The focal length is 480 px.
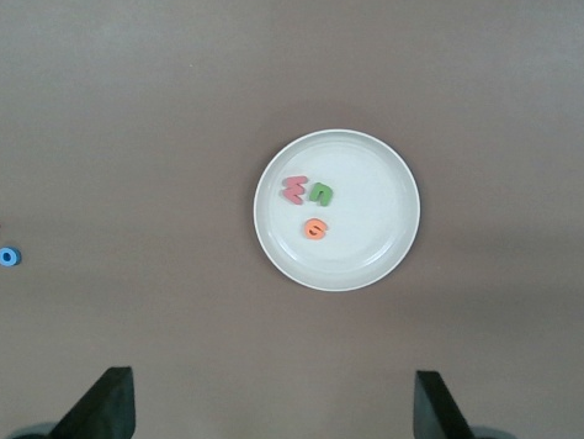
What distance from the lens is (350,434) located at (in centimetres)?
66.7

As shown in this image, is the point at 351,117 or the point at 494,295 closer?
the point at 351,117

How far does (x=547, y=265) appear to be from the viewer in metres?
0.596

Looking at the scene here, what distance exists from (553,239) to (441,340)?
0.633 feet

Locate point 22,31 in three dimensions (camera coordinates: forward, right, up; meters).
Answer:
(0.560, -0.315, 0.220)

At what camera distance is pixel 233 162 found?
1.921 feet

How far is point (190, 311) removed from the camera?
63.4cm

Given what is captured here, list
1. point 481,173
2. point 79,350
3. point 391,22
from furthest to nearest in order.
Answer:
point 79,350
point 481,173
point 391,22

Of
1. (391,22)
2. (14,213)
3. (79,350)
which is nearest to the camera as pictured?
(391,22)

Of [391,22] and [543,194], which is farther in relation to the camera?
[543,194]

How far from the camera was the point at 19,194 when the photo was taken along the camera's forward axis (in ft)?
1.988

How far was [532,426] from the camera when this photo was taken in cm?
64.9

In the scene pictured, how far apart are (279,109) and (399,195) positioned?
17.9 cm

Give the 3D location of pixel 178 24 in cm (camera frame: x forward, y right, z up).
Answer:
(55.0, -13.2, 22.7)

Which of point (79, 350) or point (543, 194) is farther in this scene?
point (79, 350)

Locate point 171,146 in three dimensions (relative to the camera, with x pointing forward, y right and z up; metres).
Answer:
(0.584, -0.146, 0.089)

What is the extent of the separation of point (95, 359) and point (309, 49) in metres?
0.493

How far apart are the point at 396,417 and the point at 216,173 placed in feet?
1.350

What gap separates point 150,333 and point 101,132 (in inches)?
10.54

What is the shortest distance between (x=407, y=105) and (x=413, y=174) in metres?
0.083

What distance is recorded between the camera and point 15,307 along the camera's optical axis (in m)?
0.643

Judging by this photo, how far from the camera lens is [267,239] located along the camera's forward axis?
0.589m

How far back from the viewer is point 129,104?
574mm
